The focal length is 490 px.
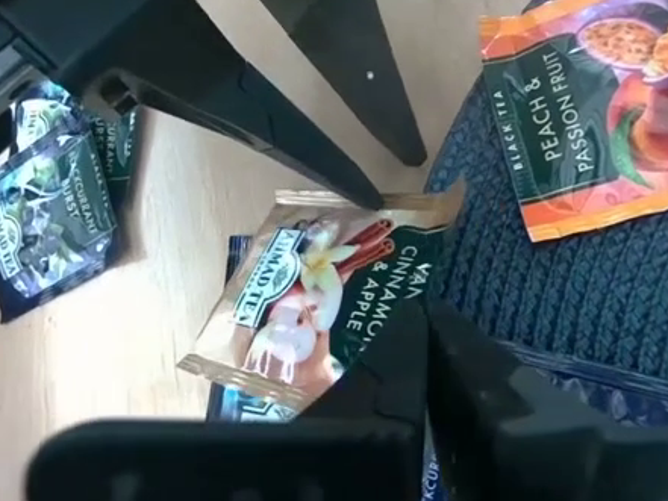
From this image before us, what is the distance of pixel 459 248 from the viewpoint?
131 millimetres

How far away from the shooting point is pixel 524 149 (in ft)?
0.409

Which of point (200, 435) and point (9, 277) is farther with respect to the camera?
point (9, 277)

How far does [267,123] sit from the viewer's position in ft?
0.395

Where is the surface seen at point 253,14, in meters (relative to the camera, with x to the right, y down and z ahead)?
(-0.029, -0.087, 0.183)

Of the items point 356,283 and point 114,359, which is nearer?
point 356,283

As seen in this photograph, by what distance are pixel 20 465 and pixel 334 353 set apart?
0.491ft

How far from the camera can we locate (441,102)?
142 millimetres

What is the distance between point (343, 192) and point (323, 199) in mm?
21

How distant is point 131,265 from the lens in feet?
0.625

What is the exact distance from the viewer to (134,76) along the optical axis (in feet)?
0.345

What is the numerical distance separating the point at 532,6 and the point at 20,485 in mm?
245

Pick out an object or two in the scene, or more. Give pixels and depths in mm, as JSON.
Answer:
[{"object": "beige tea sachet", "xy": [303, 288], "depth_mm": 142}, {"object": "orange-red sachet", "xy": [638, 84], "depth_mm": 115}]

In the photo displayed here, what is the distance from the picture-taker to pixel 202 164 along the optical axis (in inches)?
7.18

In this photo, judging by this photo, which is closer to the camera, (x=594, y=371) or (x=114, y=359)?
(x=594, y=371)

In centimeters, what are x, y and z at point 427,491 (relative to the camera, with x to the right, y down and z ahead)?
(2.4, 6.0, 12.1)

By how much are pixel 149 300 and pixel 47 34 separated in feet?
0.340

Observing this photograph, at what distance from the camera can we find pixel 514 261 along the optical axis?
0.409 feet
